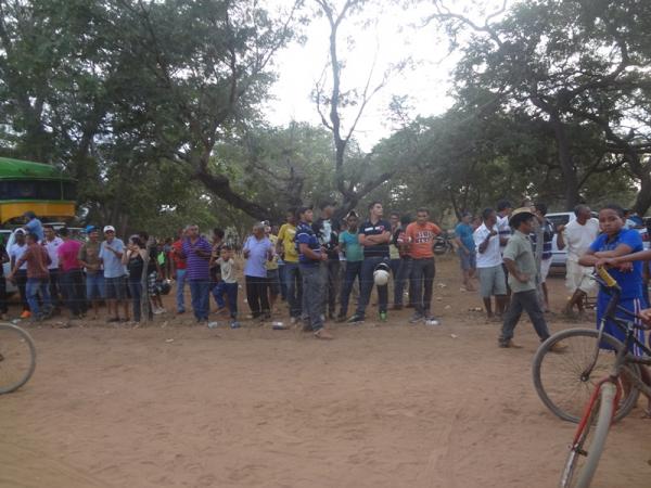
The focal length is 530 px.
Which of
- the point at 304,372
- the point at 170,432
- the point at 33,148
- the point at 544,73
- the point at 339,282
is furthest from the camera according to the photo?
the point at 544,73

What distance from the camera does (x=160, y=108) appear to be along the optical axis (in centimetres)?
1112

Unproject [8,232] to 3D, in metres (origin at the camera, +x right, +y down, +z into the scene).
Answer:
(-7.14, -0.26, 11.95)

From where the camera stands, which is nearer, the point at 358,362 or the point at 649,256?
the point at 649,256

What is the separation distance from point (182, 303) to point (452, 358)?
597cm

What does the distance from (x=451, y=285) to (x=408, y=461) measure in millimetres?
9505

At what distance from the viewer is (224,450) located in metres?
4.12

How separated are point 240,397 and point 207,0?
27.4ft

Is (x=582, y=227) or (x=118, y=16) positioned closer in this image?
(x=582, y=227)

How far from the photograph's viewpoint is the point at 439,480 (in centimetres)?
355

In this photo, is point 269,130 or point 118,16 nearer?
point 118,16

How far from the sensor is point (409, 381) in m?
5.71

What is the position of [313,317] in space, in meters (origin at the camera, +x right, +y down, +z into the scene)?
(-0.19, 1.12, 8.12)

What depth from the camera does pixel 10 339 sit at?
569 cm

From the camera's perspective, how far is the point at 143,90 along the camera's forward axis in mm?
11234

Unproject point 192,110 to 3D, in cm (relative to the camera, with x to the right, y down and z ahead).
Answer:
(-289, -291, 1155)

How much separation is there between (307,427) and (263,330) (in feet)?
14.4

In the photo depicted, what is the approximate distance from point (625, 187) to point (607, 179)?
1.76m

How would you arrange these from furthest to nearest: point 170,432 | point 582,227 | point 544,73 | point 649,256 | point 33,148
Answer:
point 544,73 > point 33,148 > point 582,227 > point 170,432 > point 649,256

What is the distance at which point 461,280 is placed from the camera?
13742 millimetres

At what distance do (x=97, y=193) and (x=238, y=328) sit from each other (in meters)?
8.03

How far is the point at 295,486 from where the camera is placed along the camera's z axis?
3.53 meters

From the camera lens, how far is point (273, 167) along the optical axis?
47.9ft
